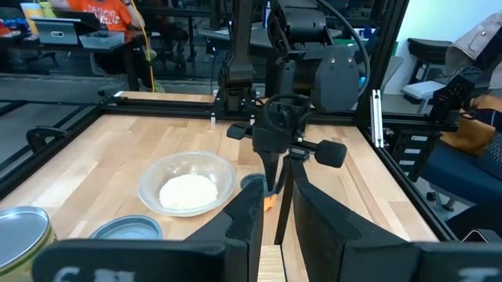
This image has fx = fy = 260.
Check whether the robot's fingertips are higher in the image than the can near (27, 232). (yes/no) Yes
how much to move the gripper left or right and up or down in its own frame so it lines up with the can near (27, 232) 0.200m to the left and 0.087m down
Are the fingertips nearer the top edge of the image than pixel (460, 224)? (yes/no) Yes
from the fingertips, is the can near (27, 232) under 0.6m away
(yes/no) Yes
